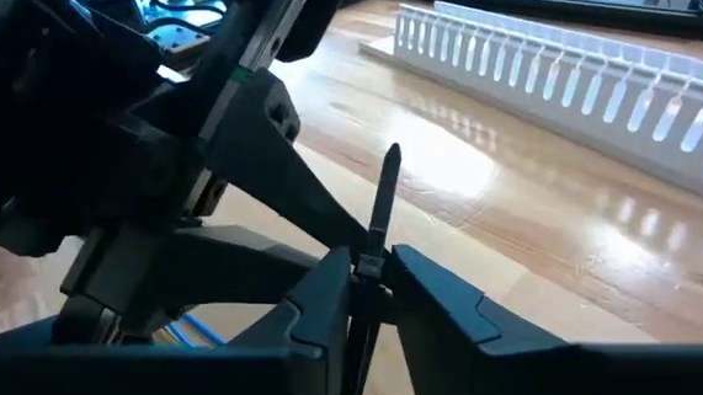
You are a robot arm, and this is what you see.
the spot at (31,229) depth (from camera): 0.09m
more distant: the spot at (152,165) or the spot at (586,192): the spot at (586,192)
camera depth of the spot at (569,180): 0.24m
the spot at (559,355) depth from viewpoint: 0.04m
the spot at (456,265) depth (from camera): 0.20m
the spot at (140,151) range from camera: 0.09m
